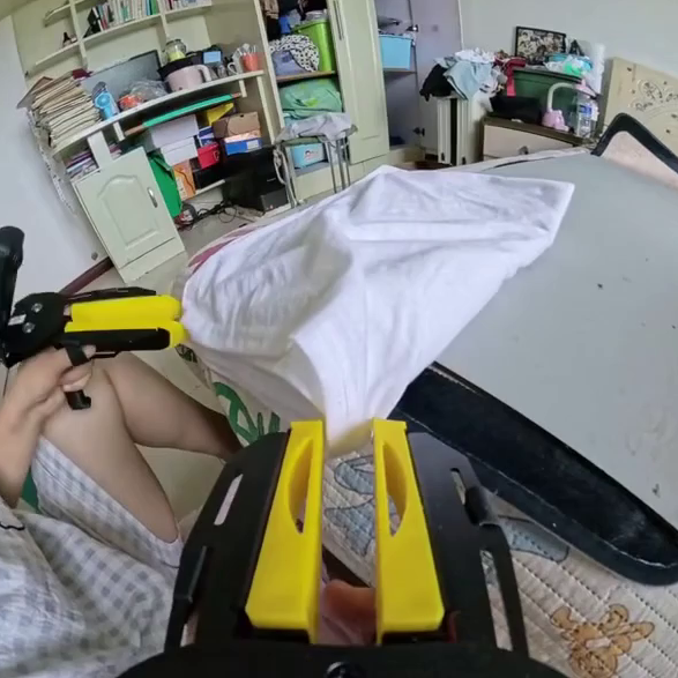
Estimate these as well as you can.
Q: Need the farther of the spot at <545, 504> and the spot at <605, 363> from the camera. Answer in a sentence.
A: Of the spot at <545, 504> and the spot at <605, 363>, the more distant from the viewpoint is the spot at <605, 363>.
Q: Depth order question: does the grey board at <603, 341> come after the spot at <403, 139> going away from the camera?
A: no
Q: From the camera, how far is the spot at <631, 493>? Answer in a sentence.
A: From the lens, the spot at <631, 493> is about 11.5 centimetres away.
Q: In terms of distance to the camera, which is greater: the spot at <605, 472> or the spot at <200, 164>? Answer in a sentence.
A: Checking the spot at <605, 472> against the spot at <200, 164>, the farther from the camera turns out to be the spot at <200, 164>.
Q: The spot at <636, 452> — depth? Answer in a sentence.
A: The photo places the spot at <636, 452> at a depth of 13.1 centimetres.
